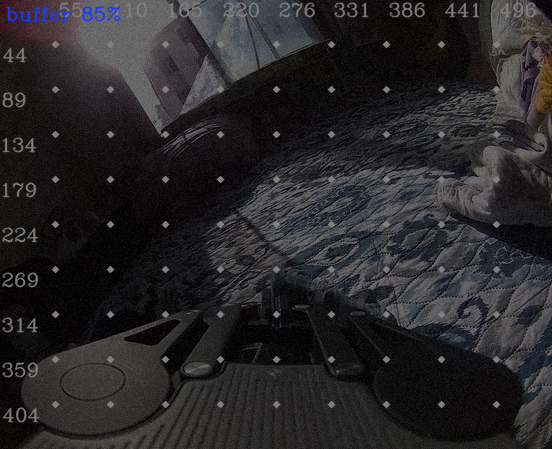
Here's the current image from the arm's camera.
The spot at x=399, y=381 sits 4.9cm from the camera.
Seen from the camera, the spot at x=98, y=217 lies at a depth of 144.2cm.
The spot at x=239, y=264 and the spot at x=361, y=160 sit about 42.8cm from each other.
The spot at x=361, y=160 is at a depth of 66.2cm.
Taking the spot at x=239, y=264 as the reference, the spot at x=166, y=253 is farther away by 33.7cm.
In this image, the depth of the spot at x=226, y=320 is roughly 8.4cm.
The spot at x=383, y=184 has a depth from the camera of 50.9cm.
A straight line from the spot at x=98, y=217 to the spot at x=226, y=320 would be 178.0cm long.
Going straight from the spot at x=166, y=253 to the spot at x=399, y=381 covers 93.8cm.
